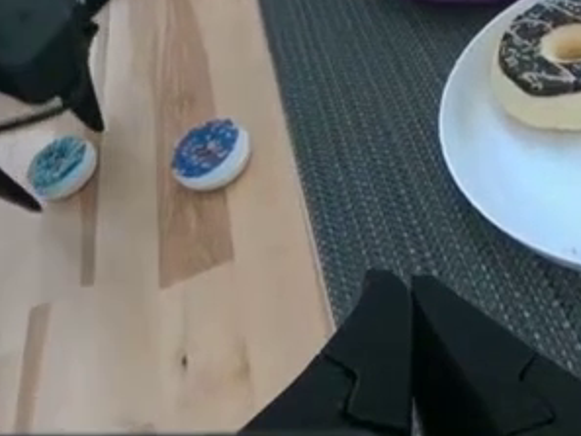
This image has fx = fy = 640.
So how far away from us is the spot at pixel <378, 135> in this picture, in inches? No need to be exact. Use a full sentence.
The z-distance from the camera to the spot at pixel <378, 135> is 14 in.
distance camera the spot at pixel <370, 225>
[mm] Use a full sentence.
Seen from the camera, the spot at pixel <370, 225> lies at a depth of 321 mm.
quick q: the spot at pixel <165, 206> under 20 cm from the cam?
no
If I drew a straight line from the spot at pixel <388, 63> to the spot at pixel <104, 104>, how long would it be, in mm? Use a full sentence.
The vector from the spot at pixel <388, 63> to the spot at pixel <104, 104> has a length of 231 mm.
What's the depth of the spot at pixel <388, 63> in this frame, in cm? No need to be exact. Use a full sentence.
Measured from the camera, the spot at pixel <388, 63> is 39 cm away.
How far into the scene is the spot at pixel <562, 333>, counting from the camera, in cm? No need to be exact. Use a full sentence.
The spot at pixel <562, 333> is at a depth of 25 cm.
